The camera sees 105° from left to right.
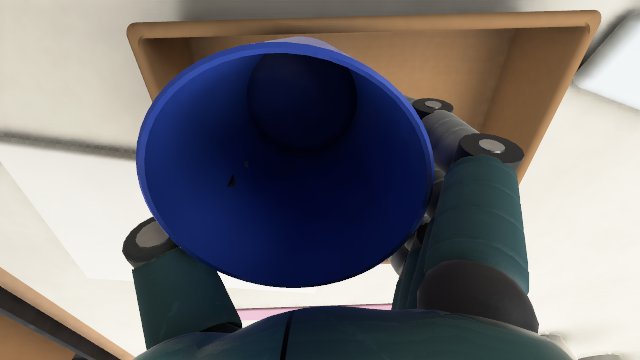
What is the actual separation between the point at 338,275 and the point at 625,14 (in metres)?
0.316

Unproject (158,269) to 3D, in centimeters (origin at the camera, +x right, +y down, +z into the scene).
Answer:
(-5.2, 2.9, 8.0)

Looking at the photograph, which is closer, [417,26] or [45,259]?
[417,26]

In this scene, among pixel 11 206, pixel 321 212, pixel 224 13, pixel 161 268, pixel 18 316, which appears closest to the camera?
pixel 161 268

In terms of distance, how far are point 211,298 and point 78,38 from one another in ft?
0.848

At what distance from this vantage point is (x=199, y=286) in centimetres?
7.7

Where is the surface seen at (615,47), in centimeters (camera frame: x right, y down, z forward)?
(24.2, -10.8, 20.3)

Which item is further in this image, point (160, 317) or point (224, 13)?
point (224, 13)

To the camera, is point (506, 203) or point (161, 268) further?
point (161, 268)

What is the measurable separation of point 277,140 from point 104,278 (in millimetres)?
438

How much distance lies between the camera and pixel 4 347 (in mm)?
526

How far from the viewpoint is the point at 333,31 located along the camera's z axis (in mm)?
146

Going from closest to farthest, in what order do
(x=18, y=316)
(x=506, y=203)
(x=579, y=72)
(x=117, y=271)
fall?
(x=506, y=203)
(x=579, y=72)
(x=117, y=271)
(x=18, y=316)

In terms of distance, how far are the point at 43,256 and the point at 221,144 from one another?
48.8cm

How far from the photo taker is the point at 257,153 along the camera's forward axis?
152mm

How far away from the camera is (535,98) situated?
0.184 m

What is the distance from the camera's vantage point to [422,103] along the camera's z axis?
0.104 meters

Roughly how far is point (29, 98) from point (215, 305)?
0.311 metres

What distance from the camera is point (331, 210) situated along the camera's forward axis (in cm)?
12.5

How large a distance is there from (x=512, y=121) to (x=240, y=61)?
0.221m

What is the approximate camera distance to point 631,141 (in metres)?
0.281

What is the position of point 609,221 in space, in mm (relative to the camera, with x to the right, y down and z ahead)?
(428, 61, 368)

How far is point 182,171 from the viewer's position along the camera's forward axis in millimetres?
88
